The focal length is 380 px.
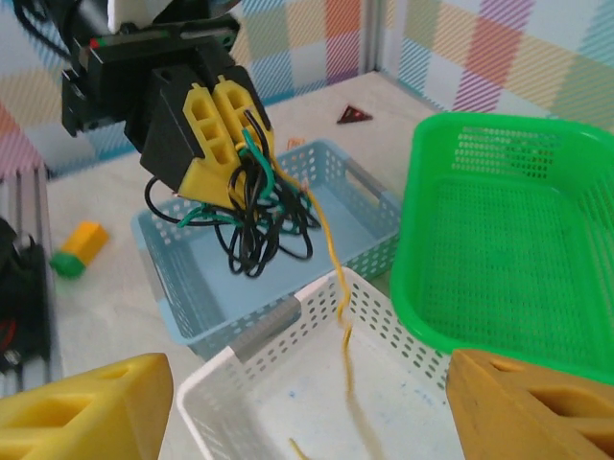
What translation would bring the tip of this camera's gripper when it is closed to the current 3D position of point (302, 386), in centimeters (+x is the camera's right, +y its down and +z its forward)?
(-0.1, 13.0, 30.7)

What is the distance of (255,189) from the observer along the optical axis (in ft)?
0.609

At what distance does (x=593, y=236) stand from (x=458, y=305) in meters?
0.205

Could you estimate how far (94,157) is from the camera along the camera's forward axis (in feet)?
2.431

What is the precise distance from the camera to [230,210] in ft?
0.686

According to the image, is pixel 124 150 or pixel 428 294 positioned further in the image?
pixel 124 150

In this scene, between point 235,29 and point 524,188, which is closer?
point 235,29

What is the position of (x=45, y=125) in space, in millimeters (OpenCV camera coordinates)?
(-455, -189, 661)

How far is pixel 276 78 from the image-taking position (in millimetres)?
813

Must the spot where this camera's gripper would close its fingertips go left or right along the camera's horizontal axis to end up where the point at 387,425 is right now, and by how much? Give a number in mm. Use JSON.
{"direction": "right", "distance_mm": 82}

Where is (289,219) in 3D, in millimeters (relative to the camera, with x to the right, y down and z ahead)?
(-7, -6, 196)

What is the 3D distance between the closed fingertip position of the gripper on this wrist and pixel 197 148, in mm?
129

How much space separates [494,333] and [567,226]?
0.210m

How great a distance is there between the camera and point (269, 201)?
0.639 feet

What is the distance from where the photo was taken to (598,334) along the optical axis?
407 mm

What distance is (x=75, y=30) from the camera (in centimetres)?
19.7

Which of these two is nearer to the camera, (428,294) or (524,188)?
(428,294)

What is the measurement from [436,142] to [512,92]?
18.0cm

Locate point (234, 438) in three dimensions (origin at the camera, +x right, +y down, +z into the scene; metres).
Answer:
(-0.068, 0.206, 0.372)

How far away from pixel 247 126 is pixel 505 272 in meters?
0.406

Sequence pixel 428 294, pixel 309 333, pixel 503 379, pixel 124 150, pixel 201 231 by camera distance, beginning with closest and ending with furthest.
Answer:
pixel 503 379
pixel 309 333
pixel 428 294
pixel 201 231
pixel 124 150

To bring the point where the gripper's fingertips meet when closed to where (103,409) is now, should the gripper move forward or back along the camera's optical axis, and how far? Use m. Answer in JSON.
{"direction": "back", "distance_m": 0.026}

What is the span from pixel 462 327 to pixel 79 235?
52.0cm

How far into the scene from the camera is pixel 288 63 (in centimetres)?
80.4

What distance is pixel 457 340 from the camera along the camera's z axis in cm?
32.6

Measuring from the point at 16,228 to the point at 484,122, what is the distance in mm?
733

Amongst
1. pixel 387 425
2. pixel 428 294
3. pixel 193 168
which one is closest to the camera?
pixel 193 168
